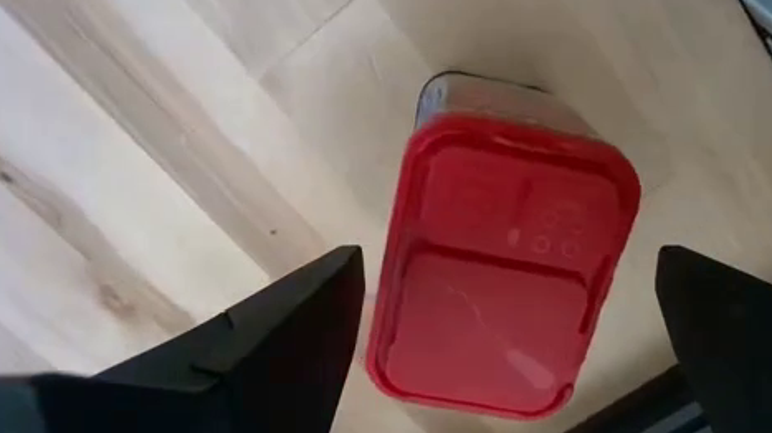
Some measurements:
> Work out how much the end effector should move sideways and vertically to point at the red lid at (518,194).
Right by 0.1 cm and up by 1.9 cm
